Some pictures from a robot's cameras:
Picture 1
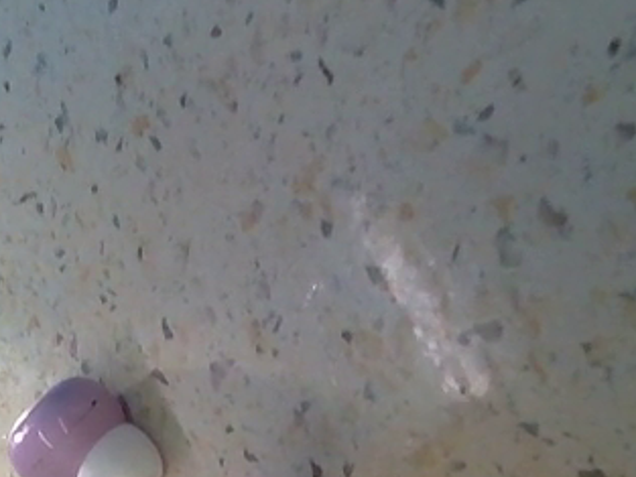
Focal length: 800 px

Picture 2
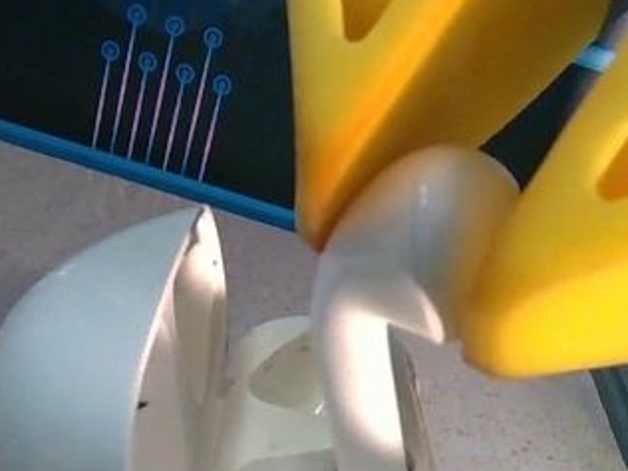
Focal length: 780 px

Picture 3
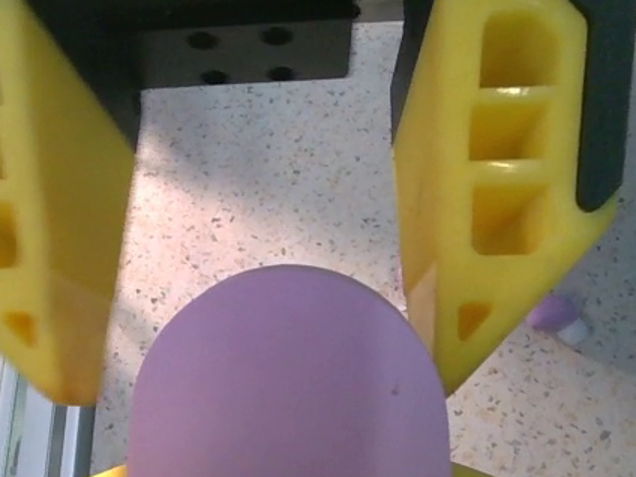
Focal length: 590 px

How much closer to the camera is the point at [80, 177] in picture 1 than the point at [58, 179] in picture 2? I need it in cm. 52.0 centimeters.
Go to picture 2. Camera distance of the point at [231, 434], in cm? Roughly 6.8 centimeters.
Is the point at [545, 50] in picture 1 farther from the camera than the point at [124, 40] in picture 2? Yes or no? No.
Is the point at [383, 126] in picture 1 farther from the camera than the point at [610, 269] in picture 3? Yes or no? No.
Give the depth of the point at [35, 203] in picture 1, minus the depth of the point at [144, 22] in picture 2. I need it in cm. -58.3 centimeters.
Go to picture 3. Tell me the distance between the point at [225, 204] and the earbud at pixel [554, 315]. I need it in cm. Roughly 18.4 centimeters.
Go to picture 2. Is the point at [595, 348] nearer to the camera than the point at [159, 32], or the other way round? The point at [595, 348].
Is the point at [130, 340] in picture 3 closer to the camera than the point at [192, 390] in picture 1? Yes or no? No.
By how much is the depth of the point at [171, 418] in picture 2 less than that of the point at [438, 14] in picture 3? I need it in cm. 2.3 centimeters.
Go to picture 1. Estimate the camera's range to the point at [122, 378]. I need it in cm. Roughly 12.1 centimeters.
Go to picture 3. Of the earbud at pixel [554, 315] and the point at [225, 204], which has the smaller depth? The earbud at pixel [554, 315].
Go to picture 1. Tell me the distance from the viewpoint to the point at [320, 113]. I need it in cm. Roughly 9.5 centimeters.
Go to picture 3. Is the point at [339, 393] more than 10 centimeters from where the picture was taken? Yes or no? No.
